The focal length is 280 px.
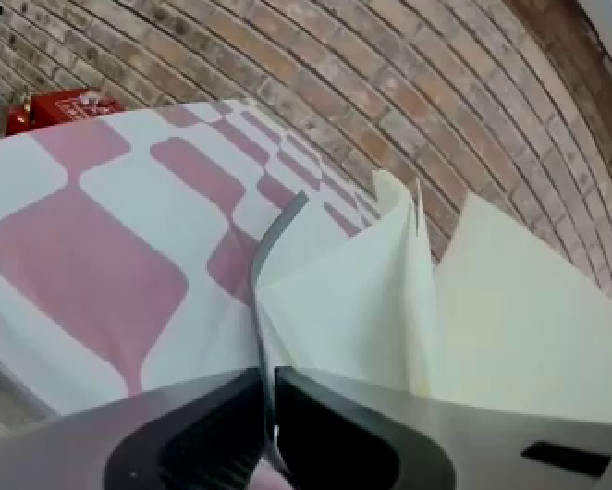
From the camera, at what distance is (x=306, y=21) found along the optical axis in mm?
476

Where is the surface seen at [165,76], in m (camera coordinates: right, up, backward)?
(-0.318, 0.394, -0.534)

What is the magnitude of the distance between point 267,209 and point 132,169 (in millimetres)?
122

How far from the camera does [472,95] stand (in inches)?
20.62

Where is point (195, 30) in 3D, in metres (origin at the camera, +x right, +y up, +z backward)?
(-0.230, 0.472, -0.485)

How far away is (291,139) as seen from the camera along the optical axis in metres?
0.522

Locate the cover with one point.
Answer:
(272, 265)

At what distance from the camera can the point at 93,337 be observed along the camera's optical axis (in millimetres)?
84

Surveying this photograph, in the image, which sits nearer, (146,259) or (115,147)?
(146,259)

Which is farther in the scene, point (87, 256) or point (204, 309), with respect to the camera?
point (204, 309)

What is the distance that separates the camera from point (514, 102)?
51.9 cm

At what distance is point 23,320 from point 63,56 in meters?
0.876

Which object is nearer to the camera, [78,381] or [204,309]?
[78,381]

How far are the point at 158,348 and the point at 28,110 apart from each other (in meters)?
0.667

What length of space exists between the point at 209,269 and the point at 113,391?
8.2 cm

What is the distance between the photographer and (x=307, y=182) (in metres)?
0.394

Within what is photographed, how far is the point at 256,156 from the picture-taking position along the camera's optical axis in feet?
1.071

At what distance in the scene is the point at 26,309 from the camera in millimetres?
70
